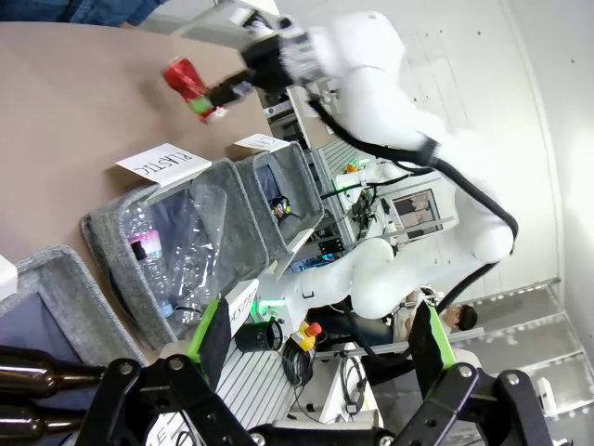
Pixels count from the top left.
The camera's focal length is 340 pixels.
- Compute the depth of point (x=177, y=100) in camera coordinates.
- Roughly 63.7 cm
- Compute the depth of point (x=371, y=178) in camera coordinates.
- Roughly 212.5 cm
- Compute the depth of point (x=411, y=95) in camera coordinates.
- Roughly 302.6 cm
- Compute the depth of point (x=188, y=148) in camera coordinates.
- Roughly 64.3 cm
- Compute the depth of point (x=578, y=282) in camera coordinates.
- Roughly 266.4 cm
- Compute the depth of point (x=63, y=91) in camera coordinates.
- Roughly 39.2 cm
